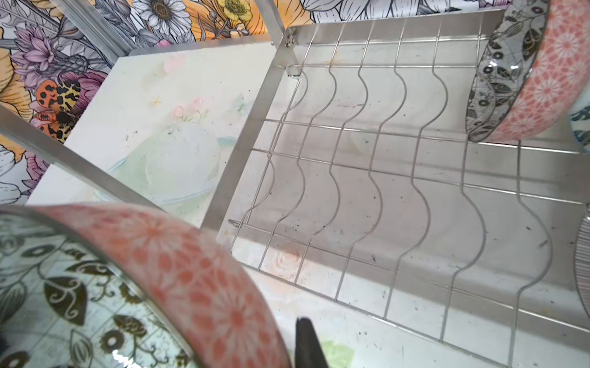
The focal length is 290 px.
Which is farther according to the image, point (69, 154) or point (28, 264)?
point (69, 154)

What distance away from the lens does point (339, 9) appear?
453 mm

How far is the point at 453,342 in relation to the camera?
0.247 m

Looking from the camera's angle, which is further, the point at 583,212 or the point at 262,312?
the point at 583,212

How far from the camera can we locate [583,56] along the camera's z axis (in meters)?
0.188

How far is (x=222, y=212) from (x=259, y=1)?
0.233 m

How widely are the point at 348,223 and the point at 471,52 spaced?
0.690 ft

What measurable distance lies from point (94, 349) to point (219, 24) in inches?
21.95

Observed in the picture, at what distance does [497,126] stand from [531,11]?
109 mm

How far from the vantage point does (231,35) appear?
1.839 ft

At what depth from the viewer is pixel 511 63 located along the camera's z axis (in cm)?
27.7

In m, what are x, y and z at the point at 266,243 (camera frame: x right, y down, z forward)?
(-0.034, 0.063, 0.334)

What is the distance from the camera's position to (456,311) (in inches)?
10.03

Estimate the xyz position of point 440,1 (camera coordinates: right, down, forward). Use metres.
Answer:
(0.200, -0.236, 0.405)

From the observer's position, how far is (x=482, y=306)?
25.1 centimetres

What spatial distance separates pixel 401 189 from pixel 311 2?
0.324m

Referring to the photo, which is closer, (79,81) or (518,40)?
(518,40)

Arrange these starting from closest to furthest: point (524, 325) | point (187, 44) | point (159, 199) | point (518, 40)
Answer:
point (524, 325) < point (518, 40) < point (159, 199) < point (187, 44)

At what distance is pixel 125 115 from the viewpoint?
53.7 centimetres

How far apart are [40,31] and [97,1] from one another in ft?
0.401

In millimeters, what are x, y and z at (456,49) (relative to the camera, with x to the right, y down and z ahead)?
(173, -135, 318)

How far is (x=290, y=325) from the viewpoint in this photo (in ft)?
0.952

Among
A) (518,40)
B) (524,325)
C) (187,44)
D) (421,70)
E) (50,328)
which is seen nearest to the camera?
(50,328)
